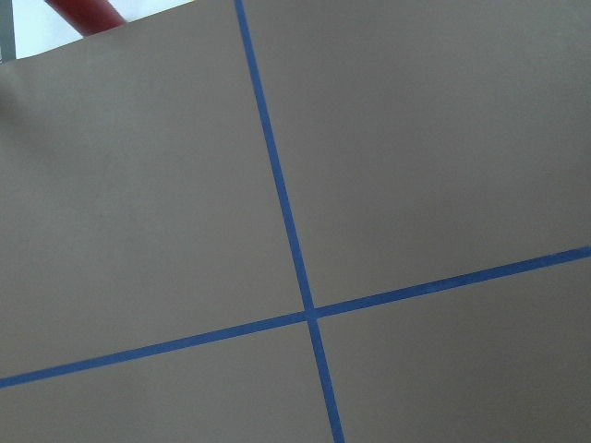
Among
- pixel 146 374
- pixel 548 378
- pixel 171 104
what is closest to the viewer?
pixel 548 378

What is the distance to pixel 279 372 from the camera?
1.384ft

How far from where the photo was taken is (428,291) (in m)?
0.412

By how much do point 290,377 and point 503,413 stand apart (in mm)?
195

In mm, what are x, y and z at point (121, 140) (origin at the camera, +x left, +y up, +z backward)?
(205, 98, -504)

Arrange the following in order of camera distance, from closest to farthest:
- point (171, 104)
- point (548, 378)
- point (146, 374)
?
point (548, 378) < point (146, 374) < point (171, 104)

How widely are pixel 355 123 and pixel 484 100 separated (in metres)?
0.131

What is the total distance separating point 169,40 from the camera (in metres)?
0.520

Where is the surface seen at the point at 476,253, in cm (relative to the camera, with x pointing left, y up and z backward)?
(-17.3, -2.8, -41.0)

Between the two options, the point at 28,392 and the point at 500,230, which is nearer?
the point at 500,230

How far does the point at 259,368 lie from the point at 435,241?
0.700 ft

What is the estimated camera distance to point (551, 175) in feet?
1.352

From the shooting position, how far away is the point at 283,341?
1.401 ft

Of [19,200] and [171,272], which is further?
[19,200]

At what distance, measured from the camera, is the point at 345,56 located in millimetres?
475

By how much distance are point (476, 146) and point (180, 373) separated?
37.8 cm

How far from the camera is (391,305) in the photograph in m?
0.415

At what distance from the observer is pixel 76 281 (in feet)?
1.571

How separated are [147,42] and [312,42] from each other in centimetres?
20.5

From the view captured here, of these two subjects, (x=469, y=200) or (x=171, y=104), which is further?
(x=171, y=104)

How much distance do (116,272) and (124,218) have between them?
61 mm

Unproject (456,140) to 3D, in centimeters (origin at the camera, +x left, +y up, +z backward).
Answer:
(-16.3, 8.5, -43.5)

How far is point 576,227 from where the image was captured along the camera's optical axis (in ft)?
1.309
